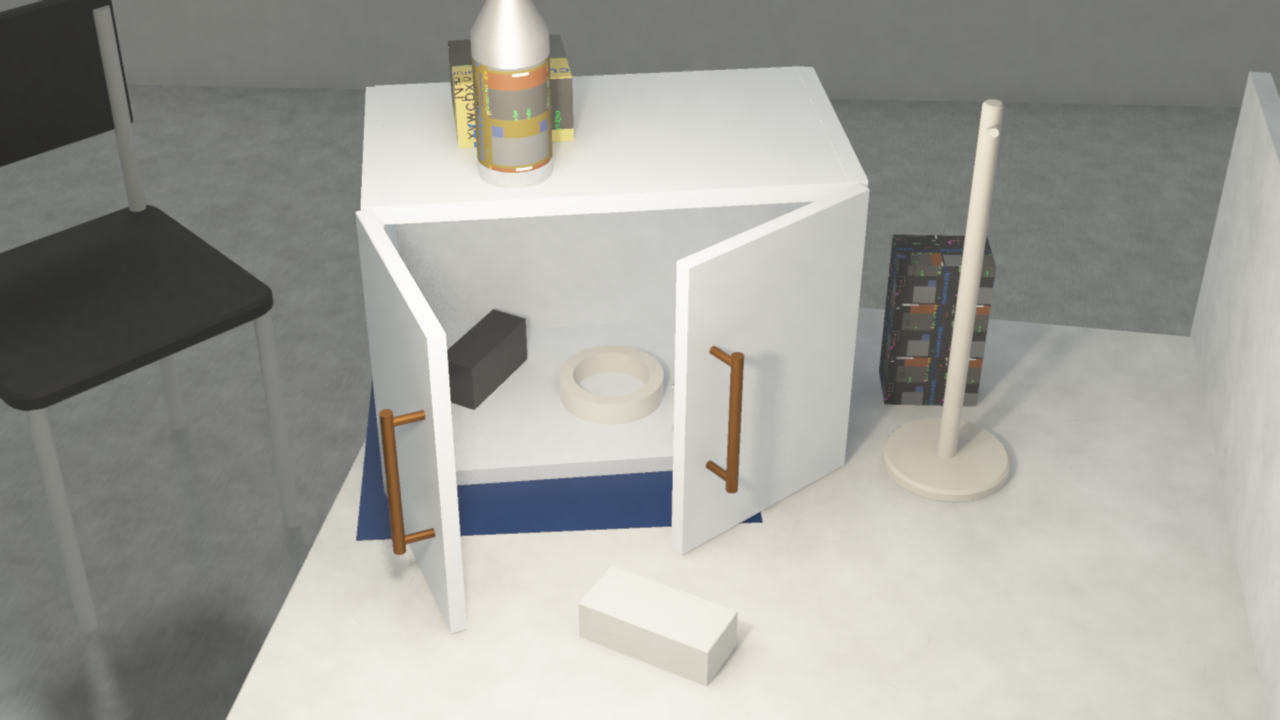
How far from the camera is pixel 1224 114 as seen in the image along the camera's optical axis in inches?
165.97

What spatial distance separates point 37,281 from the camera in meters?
2.652

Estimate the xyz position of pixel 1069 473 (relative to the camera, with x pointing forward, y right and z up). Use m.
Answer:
(1.601, 0.410, -0.108)

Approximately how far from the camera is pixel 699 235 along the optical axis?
173.5 cm

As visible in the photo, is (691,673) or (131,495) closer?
(691,673)

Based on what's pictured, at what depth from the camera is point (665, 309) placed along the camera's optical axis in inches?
70.13

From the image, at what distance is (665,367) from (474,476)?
0.819ft

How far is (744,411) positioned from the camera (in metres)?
1.462

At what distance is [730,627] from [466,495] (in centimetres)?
31.8

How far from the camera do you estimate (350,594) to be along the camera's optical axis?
4.776 feet

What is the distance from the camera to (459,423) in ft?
5.362

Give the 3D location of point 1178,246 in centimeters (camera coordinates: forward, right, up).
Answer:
(367.0, 117.8, 24.8)

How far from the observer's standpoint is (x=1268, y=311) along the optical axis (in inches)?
57.77

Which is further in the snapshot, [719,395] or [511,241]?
[511,241]

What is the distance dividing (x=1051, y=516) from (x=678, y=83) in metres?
0.538

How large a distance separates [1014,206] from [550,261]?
2302 mm

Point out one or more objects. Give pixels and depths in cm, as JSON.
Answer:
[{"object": "box", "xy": [929, 319], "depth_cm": 163.4}]

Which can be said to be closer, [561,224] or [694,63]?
[561,224]
